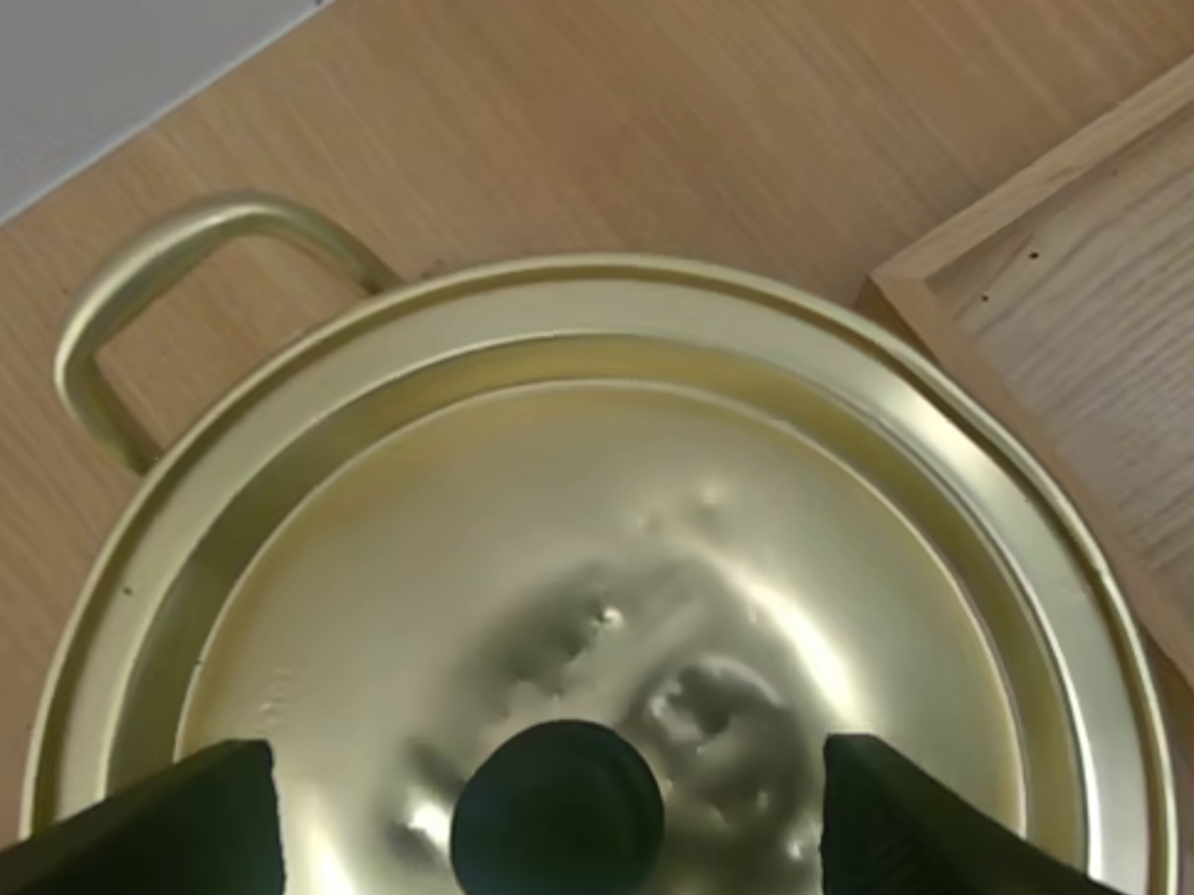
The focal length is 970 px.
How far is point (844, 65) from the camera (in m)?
0.237
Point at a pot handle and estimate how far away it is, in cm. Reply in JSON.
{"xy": [174, 243], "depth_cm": 14.1}
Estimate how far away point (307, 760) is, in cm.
14.8
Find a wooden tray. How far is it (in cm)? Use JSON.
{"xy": [1180, 302], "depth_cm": 21.4}
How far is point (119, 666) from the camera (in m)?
0.149
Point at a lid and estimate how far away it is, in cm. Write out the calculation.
Pixel: (663, 503)
Edges: (50, 694), (1150, 694)
Size in pixels = 1150 - 50 = 1100 px
Real size ≈ 16.6 cm
Distance from the camera = focal length × real size / size in pixels = 970 × 16.6 / 1100 = 14.6 cm
